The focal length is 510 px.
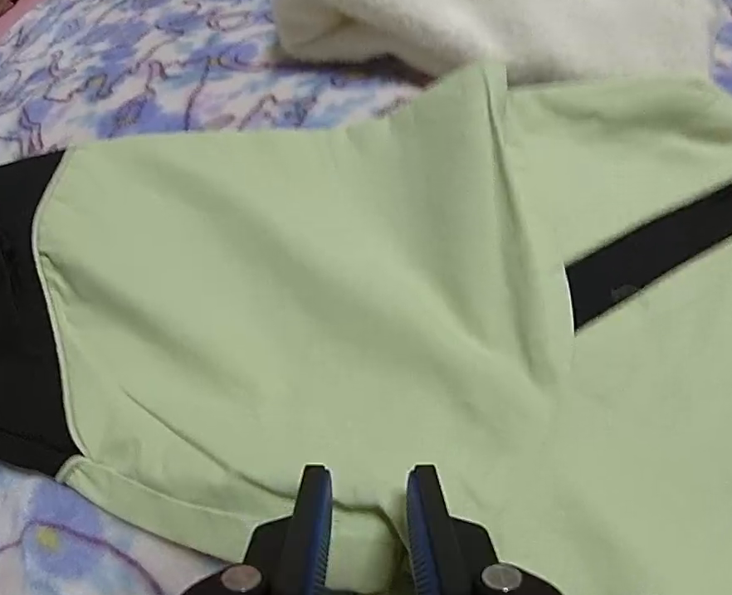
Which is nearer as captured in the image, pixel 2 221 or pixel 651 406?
pixel 651 406

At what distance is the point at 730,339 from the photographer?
6.51 inches

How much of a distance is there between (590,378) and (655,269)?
59 millimetres

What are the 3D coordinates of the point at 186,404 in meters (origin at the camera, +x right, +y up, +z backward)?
(-0.069, -0.040, -0.185)

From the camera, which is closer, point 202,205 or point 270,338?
point 270,338

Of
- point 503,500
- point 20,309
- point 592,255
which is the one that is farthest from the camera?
point 20,309

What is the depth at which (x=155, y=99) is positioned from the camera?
0.30 metres

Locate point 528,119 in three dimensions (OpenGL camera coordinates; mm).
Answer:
(76, 86, -224)

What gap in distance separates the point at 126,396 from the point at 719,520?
231mm

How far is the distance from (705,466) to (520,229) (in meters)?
0.11

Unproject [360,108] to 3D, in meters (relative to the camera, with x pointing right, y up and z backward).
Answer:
(-0.003, 0.108, -0.276)

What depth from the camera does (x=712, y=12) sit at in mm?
217

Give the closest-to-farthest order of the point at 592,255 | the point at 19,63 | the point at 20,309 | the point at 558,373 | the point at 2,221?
the point at 558,373 < the point at 592,255 < the point at 20,309 < the point at 2,221 < the point at 19,63

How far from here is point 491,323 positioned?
6.84 inches

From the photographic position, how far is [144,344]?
0.20 m

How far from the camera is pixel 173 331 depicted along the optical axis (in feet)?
0.67

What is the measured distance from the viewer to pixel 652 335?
16.8cm

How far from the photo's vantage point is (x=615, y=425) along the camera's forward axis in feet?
0.50

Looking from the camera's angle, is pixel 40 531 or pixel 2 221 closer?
pixel 40 531

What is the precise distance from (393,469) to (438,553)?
71mm

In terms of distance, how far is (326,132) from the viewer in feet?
0.85

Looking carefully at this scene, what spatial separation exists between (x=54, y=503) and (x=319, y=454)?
4.62 inches

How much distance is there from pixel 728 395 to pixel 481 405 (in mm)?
100
